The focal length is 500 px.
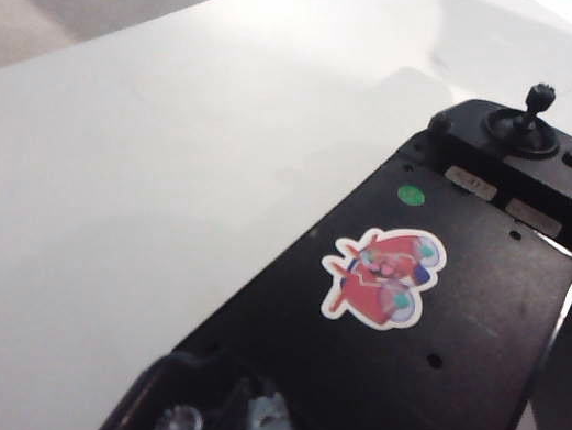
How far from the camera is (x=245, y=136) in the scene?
8.63 inches

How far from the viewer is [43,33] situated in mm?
1282

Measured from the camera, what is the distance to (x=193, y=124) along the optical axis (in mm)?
216

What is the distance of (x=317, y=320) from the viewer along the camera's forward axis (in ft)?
0.463

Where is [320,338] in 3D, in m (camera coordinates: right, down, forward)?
(0.009, 0.034, 0.138)

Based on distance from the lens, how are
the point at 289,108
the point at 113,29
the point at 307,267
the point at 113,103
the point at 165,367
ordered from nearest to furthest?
the point at 165,367 → the point at 307,267 → the point at 113,103 → the point at 289,108 → the point at 113,29

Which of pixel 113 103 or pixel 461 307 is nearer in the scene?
pixel 461 307

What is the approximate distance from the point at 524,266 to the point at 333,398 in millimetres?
86

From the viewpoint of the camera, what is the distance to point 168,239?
0.179m

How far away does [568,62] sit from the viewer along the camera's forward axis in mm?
338

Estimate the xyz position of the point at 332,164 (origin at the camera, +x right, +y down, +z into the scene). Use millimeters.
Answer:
(21, -23, 222)

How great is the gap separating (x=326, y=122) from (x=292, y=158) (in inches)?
1.29

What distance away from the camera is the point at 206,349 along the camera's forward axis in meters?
0.128

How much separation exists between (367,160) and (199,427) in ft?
0.500

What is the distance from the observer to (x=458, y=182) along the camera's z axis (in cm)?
19.2

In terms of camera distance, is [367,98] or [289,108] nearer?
[289,108]

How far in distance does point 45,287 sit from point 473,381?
130mm

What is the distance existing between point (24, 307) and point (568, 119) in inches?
11.66

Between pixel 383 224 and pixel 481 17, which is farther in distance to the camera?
pixel 481 17

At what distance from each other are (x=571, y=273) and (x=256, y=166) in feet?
0.409

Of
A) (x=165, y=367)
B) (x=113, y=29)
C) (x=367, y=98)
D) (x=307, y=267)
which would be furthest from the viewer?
(x=113, y=29)

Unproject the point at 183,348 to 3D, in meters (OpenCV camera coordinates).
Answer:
(-0.026, 0.033, 0.128)

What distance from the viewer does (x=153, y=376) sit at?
0.110 meters
